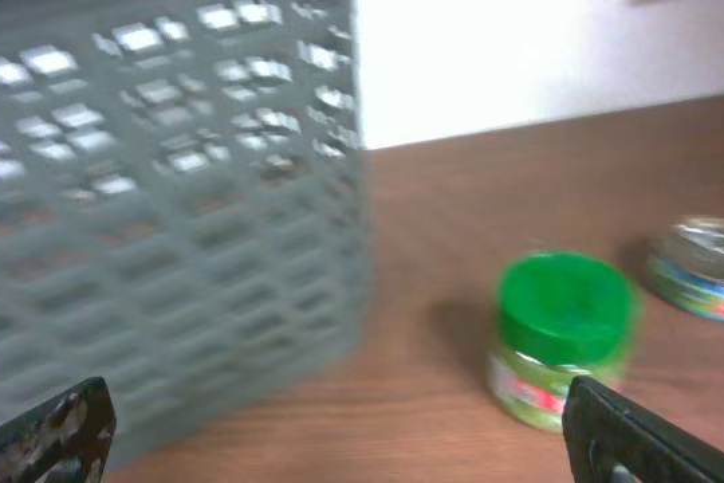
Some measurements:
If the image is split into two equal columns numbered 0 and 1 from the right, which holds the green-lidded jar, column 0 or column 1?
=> column 0
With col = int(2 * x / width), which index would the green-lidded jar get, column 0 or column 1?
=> column 1
